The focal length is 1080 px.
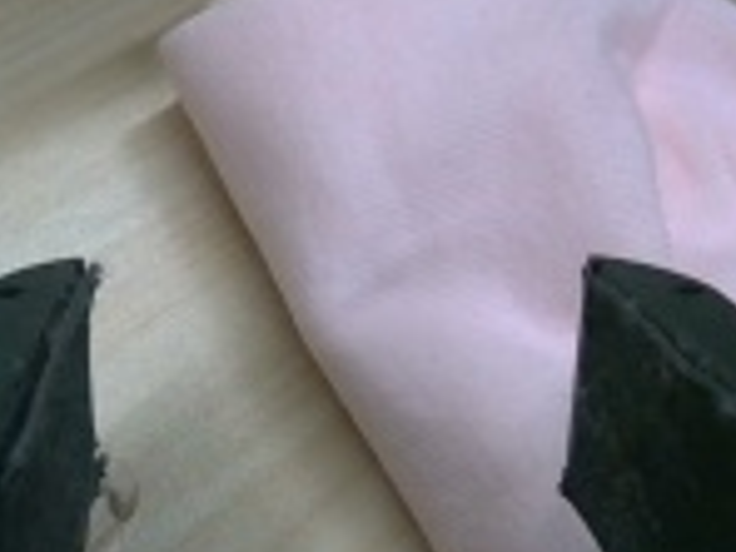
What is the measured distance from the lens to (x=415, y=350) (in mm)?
130

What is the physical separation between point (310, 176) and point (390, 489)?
4.0 cm

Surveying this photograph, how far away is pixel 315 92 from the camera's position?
0.444 ft

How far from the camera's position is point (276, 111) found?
5.33 inches

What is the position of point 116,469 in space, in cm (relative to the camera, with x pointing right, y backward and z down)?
(-2.9, -12.3, 2.2)

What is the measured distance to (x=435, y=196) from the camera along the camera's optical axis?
136mm

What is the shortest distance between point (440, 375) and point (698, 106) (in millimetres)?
65

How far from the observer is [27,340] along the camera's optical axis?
3.11 inches

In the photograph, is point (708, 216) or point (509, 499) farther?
point (708, 216)

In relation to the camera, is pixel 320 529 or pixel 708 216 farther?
pixel 708 216

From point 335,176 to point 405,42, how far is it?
20mm

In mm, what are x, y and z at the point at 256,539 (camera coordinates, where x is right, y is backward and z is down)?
(-13, -126, 31)

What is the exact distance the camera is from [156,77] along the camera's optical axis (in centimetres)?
15.4

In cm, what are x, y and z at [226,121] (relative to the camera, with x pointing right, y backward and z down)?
(-1.8, -13.7, -2.0)

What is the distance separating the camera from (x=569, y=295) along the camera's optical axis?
0.137 m

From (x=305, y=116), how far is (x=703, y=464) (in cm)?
7.3

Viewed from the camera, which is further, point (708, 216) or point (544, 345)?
point (708, 216)

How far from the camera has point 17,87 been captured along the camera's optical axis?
0.143m

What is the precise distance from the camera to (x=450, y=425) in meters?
0.128

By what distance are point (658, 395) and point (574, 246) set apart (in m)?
0.056

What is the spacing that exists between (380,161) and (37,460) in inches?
2.82
